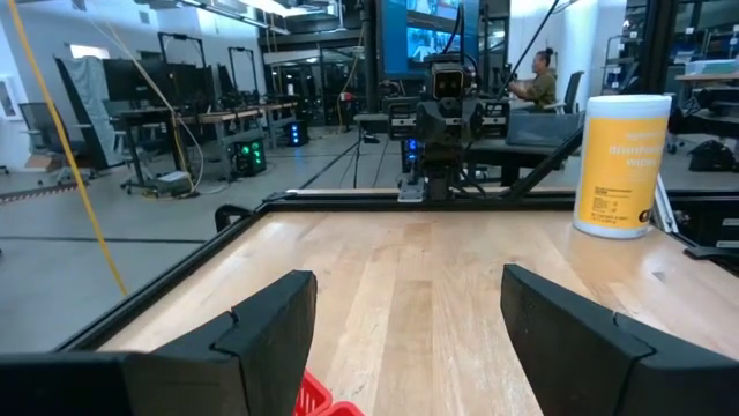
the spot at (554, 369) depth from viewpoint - 80 millimeters
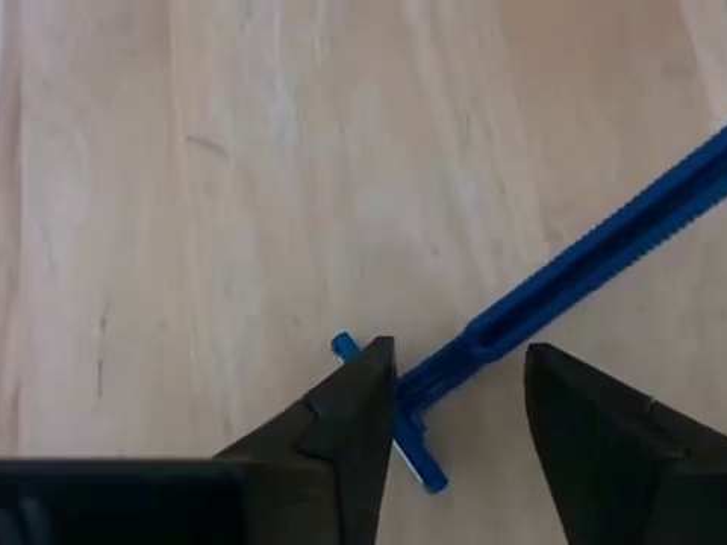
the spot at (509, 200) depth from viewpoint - 98 millimeters
